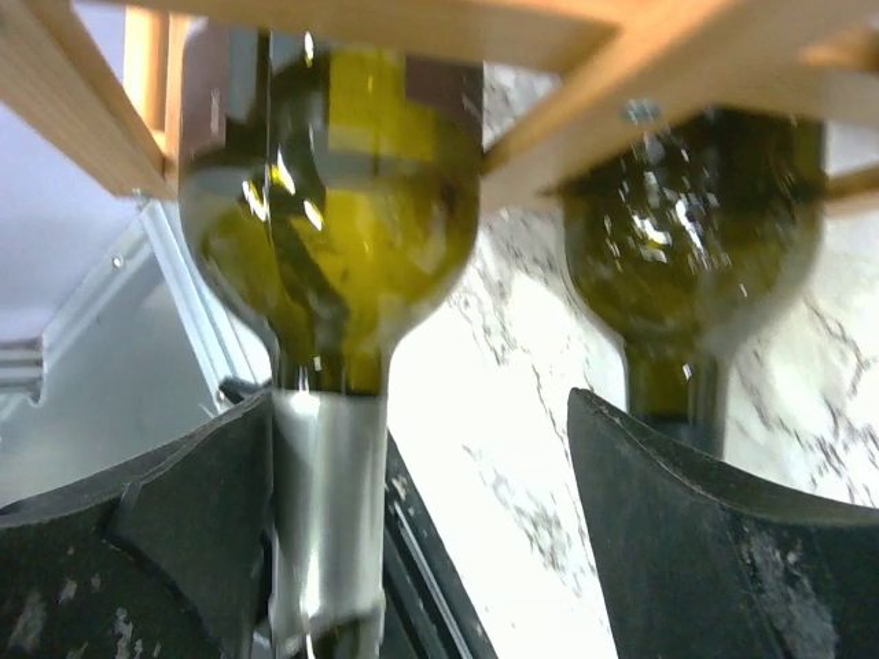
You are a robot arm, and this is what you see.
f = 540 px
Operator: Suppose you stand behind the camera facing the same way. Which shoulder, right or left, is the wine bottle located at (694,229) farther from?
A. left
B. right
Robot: A
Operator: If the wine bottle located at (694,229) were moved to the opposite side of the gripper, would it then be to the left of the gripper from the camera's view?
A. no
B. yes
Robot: B
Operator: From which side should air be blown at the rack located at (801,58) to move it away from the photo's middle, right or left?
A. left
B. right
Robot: A
